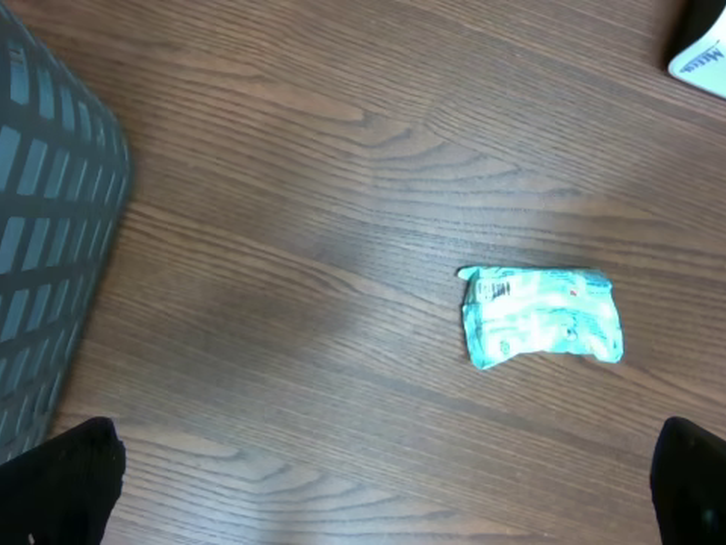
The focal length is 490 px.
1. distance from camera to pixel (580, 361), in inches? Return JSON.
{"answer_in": 16.0}
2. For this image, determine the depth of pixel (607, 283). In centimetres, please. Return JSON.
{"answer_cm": 36.6}
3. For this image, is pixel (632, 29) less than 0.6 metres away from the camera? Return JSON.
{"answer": true}
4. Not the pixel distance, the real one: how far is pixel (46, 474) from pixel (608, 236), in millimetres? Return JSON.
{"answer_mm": 416}
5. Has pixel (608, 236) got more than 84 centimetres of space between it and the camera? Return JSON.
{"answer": false}
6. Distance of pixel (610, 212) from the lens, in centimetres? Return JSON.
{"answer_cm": 40.0}
